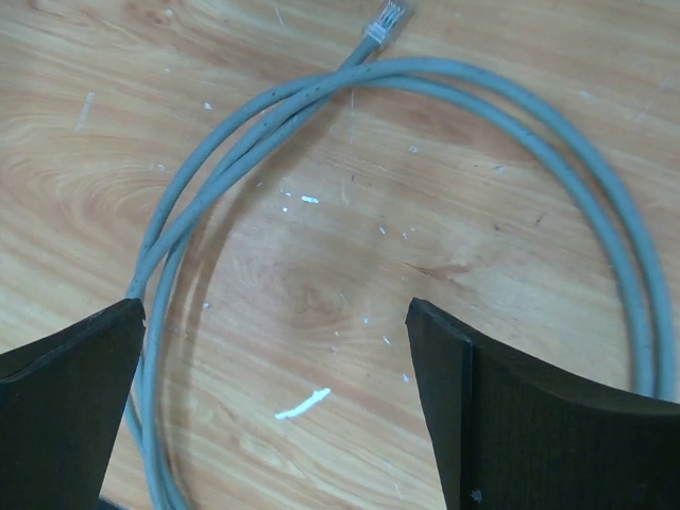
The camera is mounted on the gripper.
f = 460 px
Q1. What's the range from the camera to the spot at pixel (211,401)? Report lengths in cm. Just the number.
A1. 24.3

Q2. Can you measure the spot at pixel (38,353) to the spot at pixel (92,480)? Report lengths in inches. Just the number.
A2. 1.6

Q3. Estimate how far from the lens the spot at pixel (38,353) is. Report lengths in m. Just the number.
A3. 0.091

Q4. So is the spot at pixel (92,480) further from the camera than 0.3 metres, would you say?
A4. no

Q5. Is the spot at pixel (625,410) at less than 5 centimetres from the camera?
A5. no

